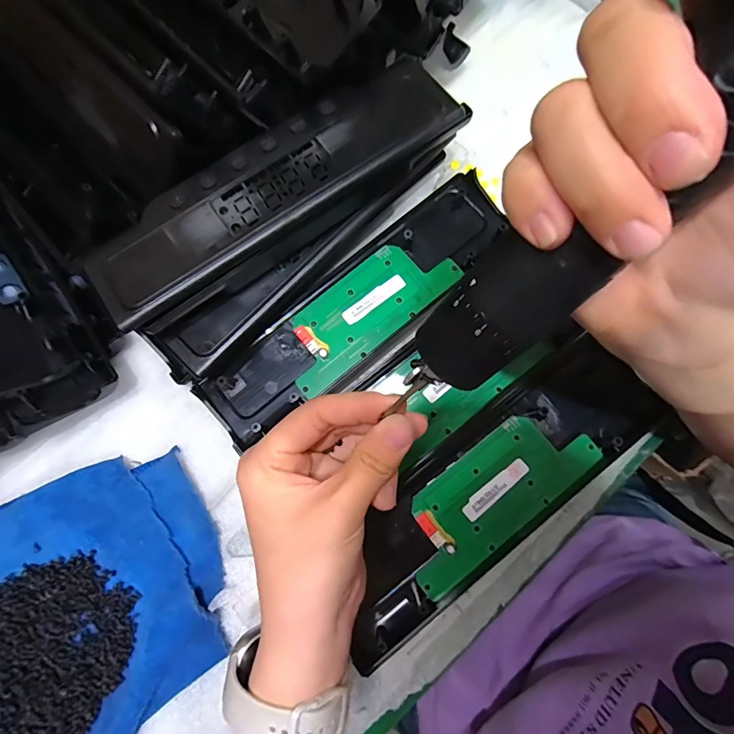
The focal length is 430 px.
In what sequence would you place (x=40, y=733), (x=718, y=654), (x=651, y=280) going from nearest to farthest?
(x=651, y=280)
(x=718, y=654)
(x=40, y=733)

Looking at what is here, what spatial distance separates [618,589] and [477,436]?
0.165 metres

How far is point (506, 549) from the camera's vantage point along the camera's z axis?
0.865 feet

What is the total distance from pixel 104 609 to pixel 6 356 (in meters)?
0.168

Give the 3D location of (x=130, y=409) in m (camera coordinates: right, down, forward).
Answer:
(-0.165, 0.029, 0.301)

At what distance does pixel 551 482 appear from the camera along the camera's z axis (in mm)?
267

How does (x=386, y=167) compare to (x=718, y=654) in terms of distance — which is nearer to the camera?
(x=718, y=654)

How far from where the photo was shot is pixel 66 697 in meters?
0.251

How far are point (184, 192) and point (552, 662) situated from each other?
1.236 feet

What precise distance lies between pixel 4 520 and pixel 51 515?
1.12 inches

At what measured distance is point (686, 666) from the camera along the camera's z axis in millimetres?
205

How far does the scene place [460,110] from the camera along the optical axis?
0.269 metres

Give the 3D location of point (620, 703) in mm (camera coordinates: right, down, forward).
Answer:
(128, 171, 219)

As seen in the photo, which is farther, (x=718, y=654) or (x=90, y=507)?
(x=90, y=507)

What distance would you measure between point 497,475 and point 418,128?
8.61 inches

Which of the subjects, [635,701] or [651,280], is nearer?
[651,280]

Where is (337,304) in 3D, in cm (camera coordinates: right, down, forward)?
(-2.0, -4.4, 30.1)

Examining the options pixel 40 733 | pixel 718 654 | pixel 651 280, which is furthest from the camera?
pixel 40 733

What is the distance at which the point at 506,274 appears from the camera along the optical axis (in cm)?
13.5

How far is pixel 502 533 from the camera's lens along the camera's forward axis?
264mm

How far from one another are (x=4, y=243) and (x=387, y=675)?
0.374 m

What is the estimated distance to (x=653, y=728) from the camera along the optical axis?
0.664 ft

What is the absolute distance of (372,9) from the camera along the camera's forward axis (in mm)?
256
